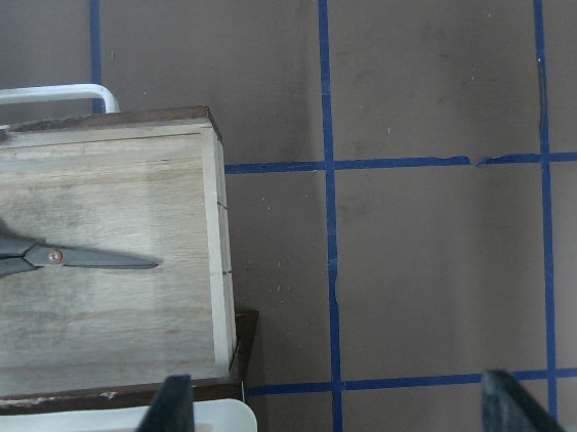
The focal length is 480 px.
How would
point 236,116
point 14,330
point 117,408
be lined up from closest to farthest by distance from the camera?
point 117,408
point 14,330
point 236,116

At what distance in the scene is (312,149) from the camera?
507mm

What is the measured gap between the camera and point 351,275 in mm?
510

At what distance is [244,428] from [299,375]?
232mm

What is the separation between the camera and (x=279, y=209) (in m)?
0.507

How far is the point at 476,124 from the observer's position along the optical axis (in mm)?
511

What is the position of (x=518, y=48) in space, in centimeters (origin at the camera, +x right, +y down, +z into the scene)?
(25.0, -18.2, 51.1)

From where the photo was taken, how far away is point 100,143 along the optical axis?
0.351 m

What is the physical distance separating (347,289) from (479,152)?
0.206m

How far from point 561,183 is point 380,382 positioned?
29.3cm

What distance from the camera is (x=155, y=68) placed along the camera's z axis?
50.2 centimetres

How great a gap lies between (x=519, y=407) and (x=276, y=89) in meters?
0.433

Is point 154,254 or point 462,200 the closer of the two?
point 154,254

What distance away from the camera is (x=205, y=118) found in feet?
1.094

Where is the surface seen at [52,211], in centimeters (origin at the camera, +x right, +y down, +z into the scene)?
(-19.1, -0.4, 38.9)

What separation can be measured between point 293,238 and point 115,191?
19.3cm

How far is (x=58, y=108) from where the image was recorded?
1.641 feet

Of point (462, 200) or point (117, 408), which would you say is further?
point (462, 200)

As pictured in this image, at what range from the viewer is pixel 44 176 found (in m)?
0.392

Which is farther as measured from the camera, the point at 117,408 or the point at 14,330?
the point at 14,330

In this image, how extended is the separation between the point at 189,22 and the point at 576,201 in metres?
0.461

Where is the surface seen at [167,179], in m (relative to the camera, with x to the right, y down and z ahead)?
(-0.099, -0.030, 0.390)

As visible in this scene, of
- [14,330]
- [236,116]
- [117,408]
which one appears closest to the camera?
[117,408]
